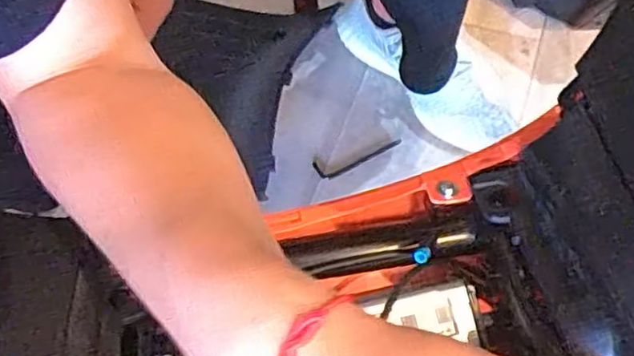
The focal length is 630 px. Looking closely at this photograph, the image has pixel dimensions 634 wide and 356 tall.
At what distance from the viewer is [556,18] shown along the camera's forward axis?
835mm

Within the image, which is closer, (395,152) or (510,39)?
(395,152)

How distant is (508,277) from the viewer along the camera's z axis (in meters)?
0.399

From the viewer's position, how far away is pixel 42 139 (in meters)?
0.301

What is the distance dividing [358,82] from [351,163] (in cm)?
13.1

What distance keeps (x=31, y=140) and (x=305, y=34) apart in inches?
20.13

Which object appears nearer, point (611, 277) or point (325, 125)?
point (611, 277)

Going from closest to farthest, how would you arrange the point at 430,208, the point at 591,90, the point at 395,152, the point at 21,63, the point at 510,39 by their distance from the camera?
1. the point at 21,63
2. the point at 591,90
3. the point at 430,208
4. the point at 395,152
5. the point at 510,39

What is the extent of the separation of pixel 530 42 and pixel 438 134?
20.1 cm

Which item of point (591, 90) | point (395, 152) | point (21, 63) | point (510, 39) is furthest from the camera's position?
point (510, 39)

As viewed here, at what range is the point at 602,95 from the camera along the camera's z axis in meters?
0.368

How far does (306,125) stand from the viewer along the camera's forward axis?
75.2 centimetres

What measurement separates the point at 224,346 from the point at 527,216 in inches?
10.33

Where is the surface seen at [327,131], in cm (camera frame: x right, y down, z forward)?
(1.2, -5.5, 74.8)

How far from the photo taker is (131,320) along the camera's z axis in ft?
1.239

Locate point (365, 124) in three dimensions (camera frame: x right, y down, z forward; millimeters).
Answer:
(59, -64, 759)

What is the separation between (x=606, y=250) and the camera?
1.125 ft

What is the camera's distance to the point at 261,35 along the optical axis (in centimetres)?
77.0

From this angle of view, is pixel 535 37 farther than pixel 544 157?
Yes

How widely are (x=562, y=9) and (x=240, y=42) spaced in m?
0.425

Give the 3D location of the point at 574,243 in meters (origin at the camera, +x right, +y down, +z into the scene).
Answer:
(0.146, 0.037, 0.364)

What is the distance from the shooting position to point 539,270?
14.98 inches
